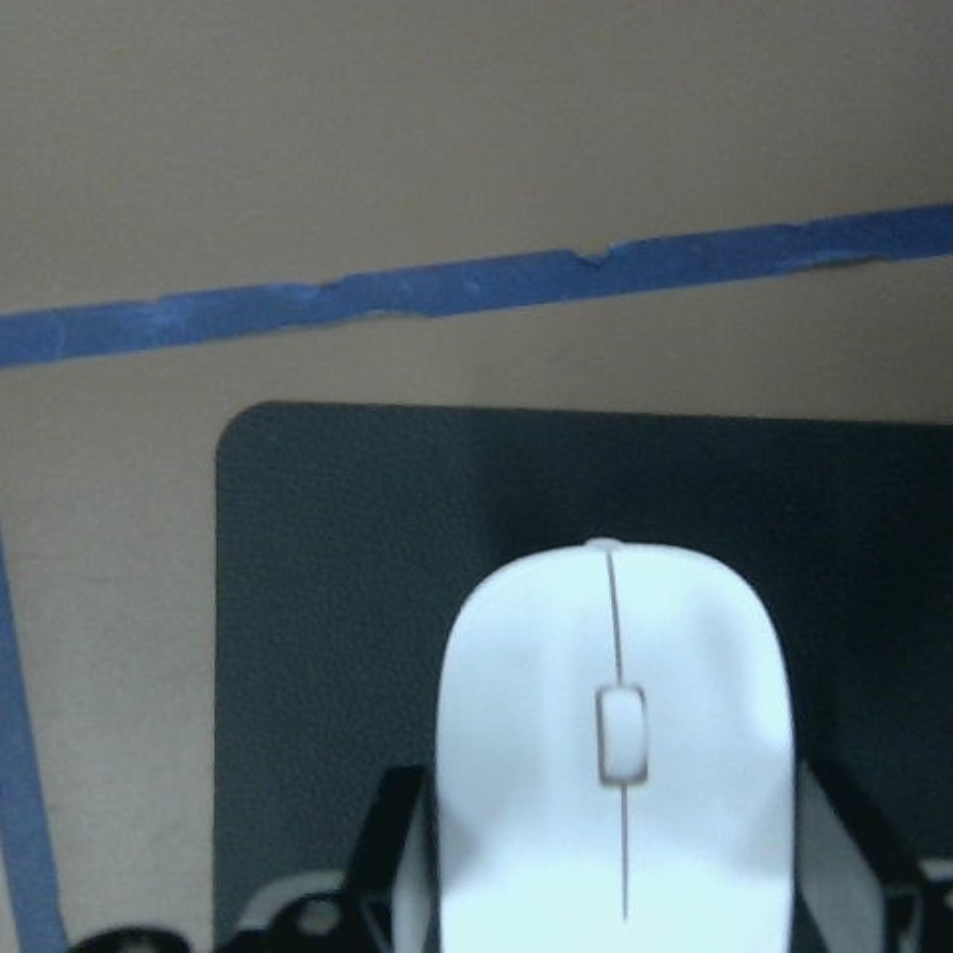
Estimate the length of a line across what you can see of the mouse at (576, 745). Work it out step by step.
Actual size ≈ 5.9 cm
Edges: (435, 745), (793, 745)
Size in the image = 793 - 435 = 358 px
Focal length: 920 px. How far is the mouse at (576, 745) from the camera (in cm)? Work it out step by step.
Depth = focal length × actual size / size in the image = 920 × 5.9 / 358 = 15.2 cm
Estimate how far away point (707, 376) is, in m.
0.181
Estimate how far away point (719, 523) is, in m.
0.182
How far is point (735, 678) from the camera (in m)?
0.151
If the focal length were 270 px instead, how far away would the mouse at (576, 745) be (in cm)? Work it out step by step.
Depth = focal length × actual size / size in the image = 270 × 5.9 / 358 = 4.4 cm
